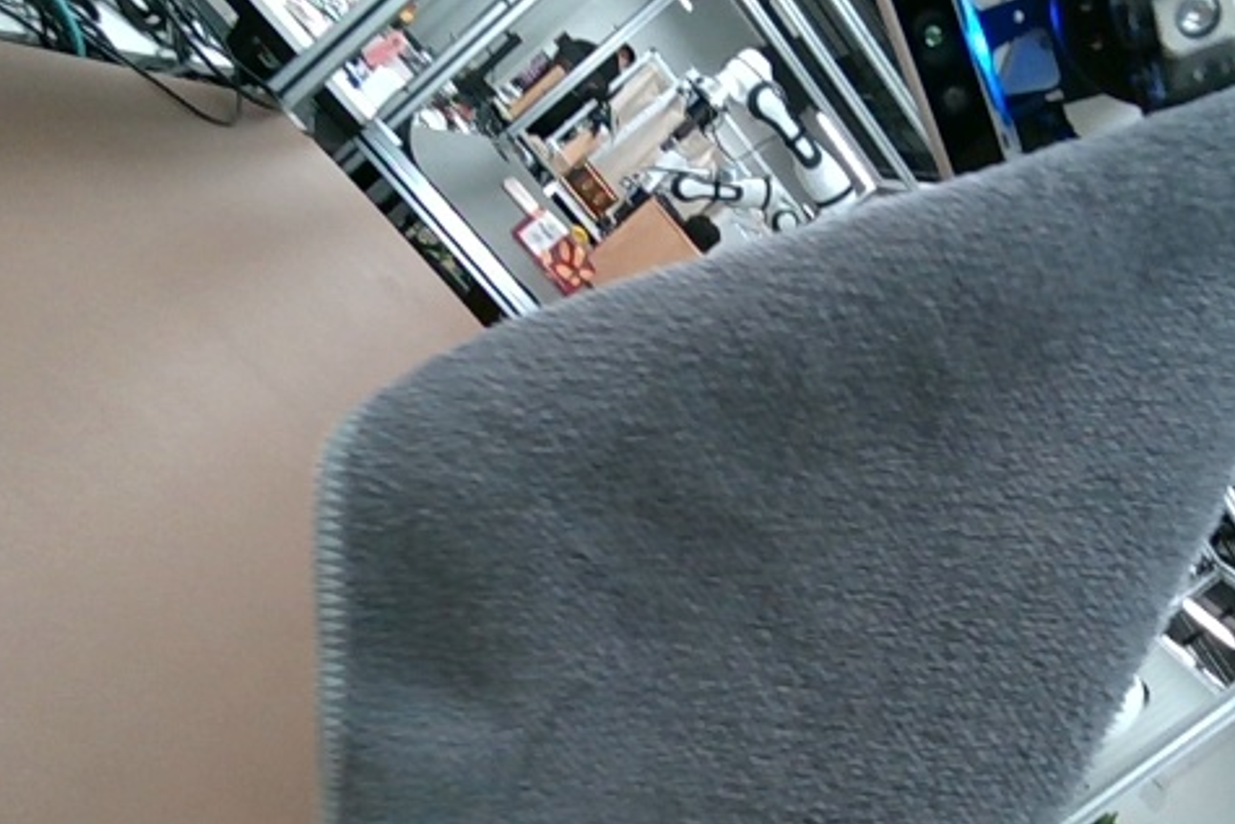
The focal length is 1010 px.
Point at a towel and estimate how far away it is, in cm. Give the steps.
Location: (752, 578)
Edges: (494, 331), (1142, 651)
Apparent size = √((1142 - 494)² + (651 - 331)²) = 723 px
True size ≈ 13.6 cm
Distance = focal length × true size / apparent size = 1010 × 13.6 / 723 = 19.0 cm
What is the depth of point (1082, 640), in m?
0.193
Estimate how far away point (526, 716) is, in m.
0.190
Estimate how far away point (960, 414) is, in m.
0.190
